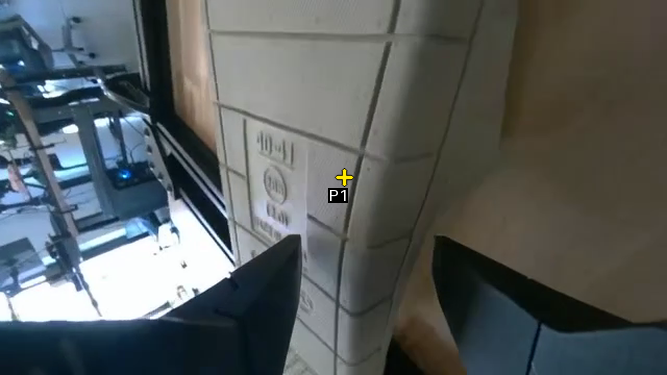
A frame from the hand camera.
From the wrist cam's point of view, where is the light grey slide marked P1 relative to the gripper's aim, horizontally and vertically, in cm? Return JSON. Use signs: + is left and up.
{"left_cm": 0.8, "up_cm": 2.8}
